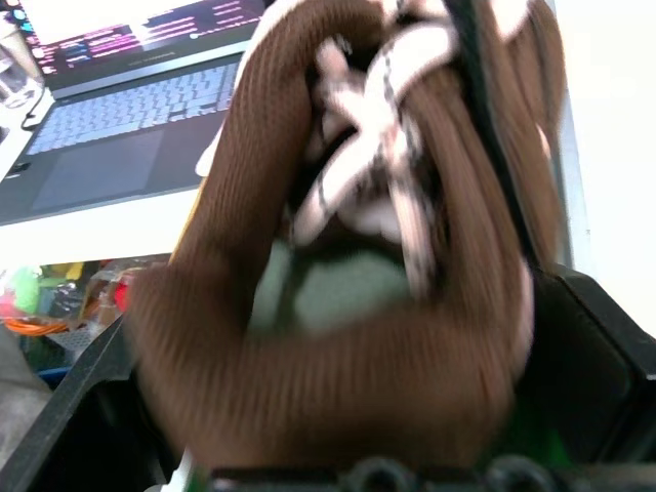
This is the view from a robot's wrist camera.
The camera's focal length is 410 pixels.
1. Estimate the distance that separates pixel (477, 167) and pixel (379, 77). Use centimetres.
2.3
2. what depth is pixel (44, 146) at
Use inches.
17.9
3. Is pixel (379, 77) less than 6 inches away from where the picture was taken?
Yes
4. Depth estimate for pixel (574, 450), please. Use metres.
0.070
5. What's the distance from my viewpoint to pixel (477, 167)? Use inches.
2.5
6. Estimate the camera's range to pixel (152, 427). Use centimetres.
6.6
